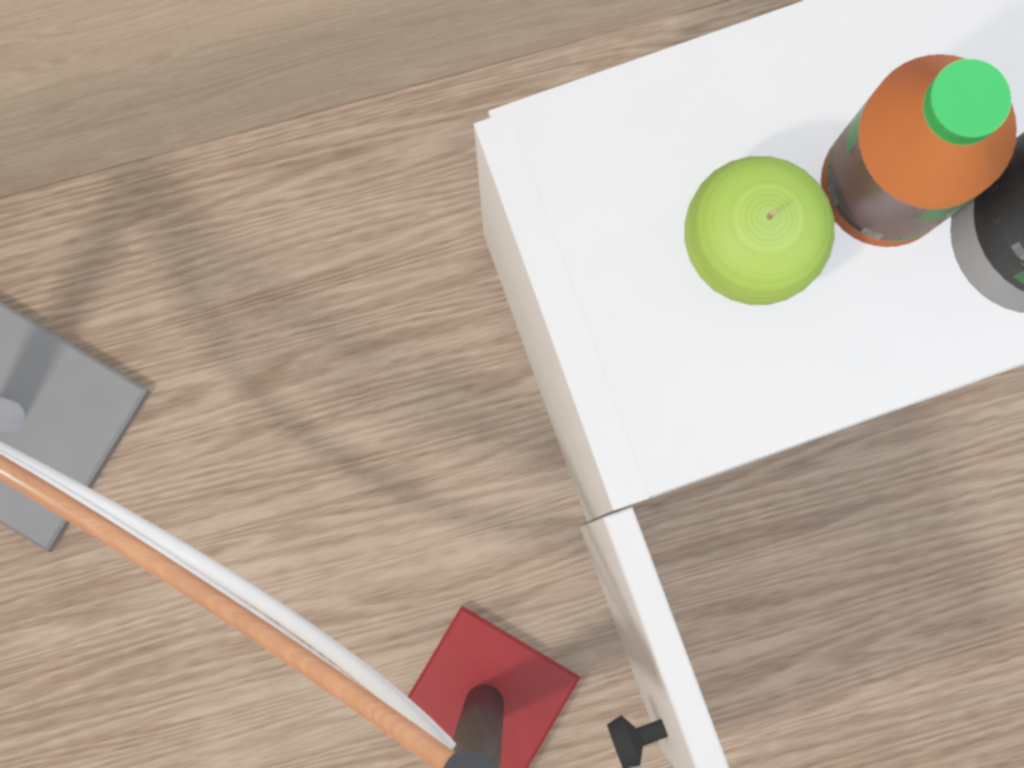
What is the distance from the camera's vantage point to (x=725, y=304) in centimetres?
77.8

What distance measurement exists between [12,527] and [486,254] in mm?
330

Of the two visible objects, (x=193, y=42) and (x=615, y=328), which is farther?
(x=193, y=42)

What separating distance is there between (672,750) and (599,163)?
319 millimetres

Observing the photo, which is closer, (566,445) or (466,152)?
(566,445)

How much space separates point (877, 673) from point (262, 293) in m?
0.44

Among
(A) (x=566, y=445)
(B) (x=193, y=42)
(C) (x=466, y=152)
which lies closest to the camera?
(A) (x=566, y=445)

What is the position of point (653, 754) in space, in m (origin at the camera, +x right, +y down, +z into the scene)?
(0.085, 0.222, 1.025)

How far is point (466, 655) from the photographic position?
1.02 metres

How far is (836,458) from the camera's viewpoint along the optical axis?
1.04 meters

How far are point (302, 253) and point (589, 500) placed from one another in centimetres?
25.5

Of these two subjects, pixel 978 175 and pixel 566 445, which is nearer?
pixel 978 175

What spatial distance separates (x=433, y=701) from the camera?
101.3 centimetres

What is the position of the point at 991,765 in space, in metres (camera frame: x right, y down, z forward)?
(0.288, 0.229, 1.024)

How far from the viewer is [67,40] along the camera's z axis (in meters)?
1.72

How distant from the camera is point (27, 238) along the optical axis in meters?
1.06

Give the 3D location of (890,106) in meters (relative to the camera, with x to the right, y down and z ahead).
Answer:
(0.149, -0.109, 0.672)

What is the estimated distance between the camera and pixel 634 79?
31.04 inches

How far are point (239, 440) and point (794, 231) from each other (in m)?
0.44

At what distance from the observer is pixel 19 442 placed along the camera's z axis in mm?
1029

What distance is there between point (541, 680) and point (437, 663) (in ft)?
0.20

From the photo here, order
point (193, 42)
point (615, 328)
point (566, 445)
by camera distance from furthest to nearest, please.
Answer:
point (193, 42) > point (566, 445) > point (615, 328)

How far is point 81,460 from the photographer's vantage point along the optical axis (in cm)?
102.8
